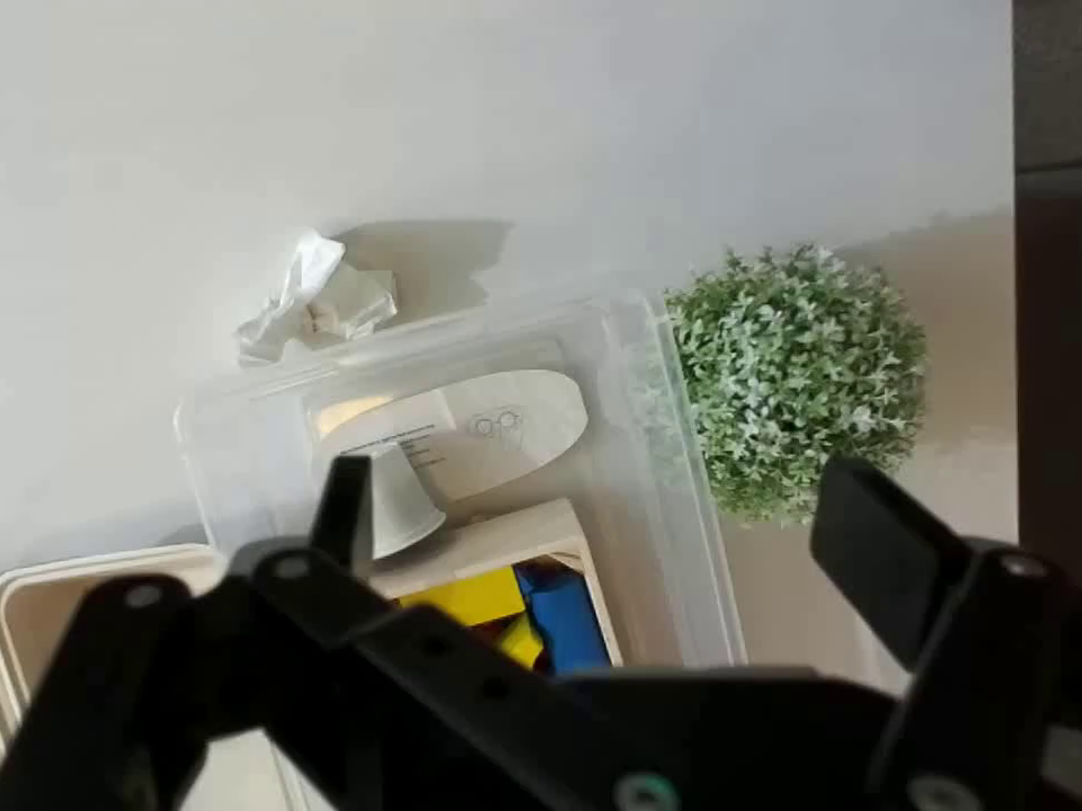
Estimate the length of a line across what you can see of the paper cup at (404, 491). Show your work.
Actual span ~ 4.8 cm
Opposite edges: (400, 447), (410, 544)
Span in pixels = sqrt((410 - 400)**2 + (544 - 447)**2) = 98 px
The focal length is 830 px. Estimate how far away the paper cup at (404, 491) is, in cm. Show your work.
Depth = focal length * actual span / span in pixels = 830 * 4.8 / 98 = 40.7 cm
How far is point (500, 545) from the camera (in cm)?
40.0
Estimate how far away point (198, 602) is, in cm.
11.3
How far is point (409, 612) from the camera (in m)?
0.097
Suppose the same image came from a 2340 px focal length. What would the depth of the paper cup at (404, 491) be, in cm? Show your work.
Depth = focal length * actual span / span in pixels = 2340 * 4.8 / 98 = 114.6 cm
